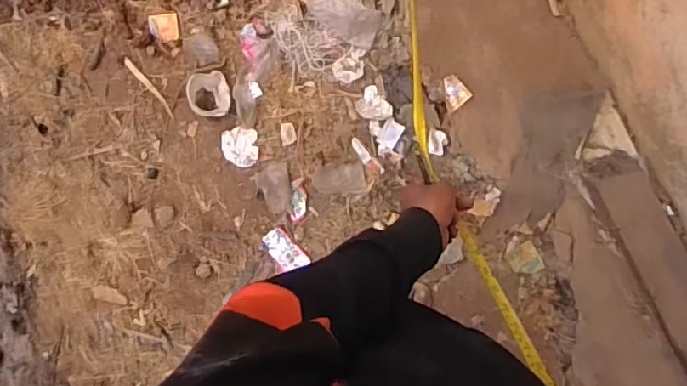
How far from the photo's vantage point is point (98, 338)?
1646 mm

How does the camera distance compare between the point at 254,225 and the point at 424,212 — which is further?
the point at 254,225

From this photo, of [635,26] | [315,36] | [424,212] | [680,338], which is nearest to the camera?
[424,212]

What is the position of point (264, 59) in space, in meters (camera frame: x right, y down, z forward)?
(-0.225, -0.380, 1.604)

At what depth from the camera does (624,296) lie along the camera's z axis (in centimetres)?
143.1

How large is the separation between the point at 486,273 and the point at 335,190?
0.876 meters

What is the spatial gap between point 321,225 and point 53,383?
0.911m

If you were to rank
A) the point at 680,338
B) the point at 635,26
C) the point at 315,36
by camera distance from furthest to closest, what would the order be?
the point at 315,36 → the point at 680,338 → the point at 635,26

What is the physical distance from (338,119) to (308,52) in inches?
8.31

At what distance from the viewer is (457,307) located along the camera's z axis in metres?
1.508

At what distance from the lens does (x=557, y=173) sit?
1.449 metres

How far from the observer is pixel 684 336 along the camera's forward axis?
1.364m

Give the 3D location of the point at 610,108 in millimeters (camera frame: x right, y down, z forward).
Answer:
(672, -214, 1423)

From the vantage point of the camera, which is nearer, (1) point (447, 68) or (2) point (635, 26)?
(2) point (635, 26)

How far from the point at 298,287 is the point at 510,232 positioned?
1097mm

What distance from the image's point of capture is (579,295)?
57.02 inches

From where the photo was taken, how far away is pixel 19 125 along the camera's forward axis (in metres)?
1.685

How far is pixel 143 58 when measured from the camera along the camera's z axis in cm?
166.2

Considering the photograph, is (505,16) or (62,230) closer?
(505,16)

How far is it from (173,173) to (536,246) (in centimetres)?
102.9

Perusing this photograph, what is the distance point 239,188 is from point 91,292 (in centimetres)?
53.1

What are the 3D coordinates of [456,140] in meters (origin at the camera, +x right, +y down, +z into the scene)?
(0.299, -0.139, 1.499)

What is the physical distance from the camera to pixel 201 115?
5.301 feet
